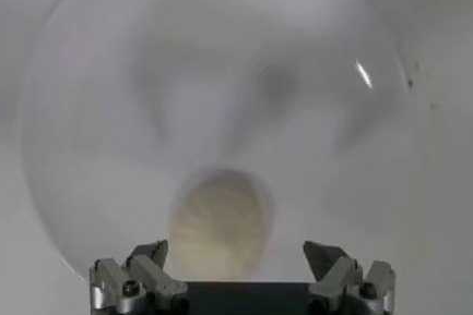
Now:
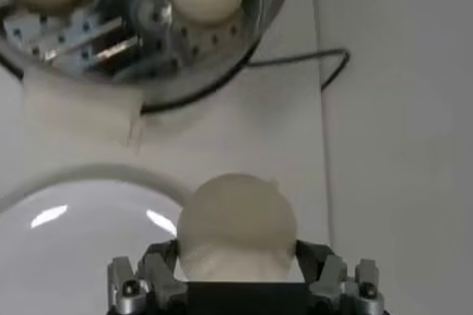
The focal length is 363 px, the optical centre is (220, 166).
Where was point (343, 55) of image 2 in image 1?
out of view
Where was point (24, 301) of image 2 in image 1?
[135, 96]
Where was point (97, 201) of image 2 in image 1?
out of view
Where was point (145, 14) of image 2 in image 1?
out of view
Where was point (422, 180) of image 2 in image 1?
out of view
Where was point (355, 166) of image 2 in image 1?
out of view
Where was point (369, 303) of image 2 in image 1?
on the gripper
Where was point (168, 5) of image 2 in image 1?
out of view
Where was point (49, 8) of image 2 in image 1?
out of view
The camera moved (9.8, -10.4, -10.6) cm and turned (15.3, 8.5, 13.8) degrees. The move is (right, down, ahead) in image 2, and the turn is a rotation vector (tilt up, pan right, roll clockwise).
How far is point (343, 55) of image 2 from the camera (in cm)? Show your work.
Match in image 1: out of view, so can't triangulate
Estimated depth ≈ 55.6 cm
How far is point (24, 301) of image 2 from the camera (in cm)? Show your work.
Match in image 1: (135, 96)
Lens distortion: small
With the camera's turn undone = (135, 96) rotated by (-15.3, -8.5, -13.8) degrees = (74, 222)
Disparity in y = 222 - 301 = -79 px
Pixels from centre = 222 - 166 = 56 px
Depth = (focal length * move down - pixels from centre * move ahead) / disparity = (363 * (-10.4) - 56 * (-10.6)) / (-79) = (-3775.2 - (-593.6)) / (-79) = -3181.6 / (-79) = 40.3 cm
